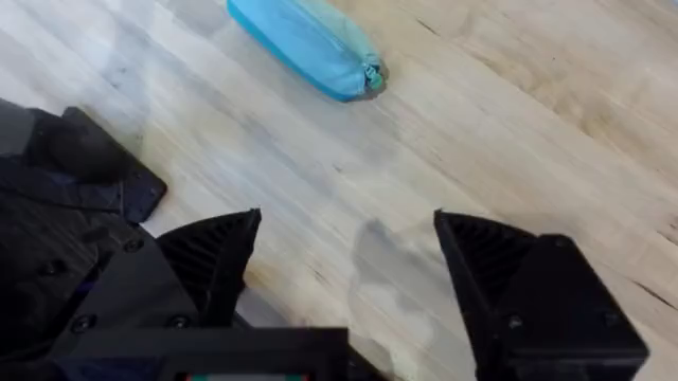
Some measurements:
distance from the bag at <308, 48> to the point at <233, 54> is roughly fourteen centimetres
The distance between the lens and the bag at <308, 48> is forty-five centimetres.
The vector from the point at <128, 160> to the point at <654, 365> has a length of seventy-one centimetres.
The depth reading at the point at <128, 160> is fifty-five centimetres.
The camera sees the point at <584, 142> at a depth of forty-five centimetres.
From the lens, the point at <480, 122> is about forty-seven centimetres away.
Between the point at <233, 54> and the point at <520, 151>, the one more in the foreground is the point at <520, 151>.
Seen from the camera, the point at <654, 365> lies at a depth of forty-three centimetres.
